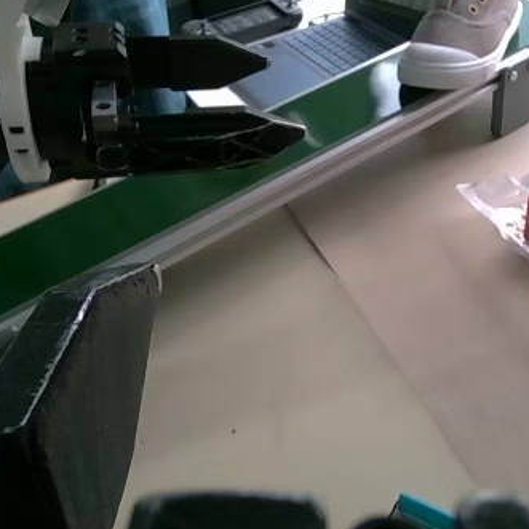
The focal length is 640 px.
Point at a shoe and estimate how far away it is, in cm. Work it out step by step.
Location: (457, 47)
Edge pixels: (439, 6), (506, 45)
Apparent size = √((506 - 439)² + (45 - 6)²) = 78 px
Actual size ≈ 6.3 cm
Distance = focal length · actual size / apparent size = 640 · 6.3 / 78 = 51.7 cm
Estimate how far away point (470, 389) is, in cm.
35.9
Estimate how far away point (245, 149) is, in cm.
31.9
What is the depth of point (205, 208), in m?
0.42
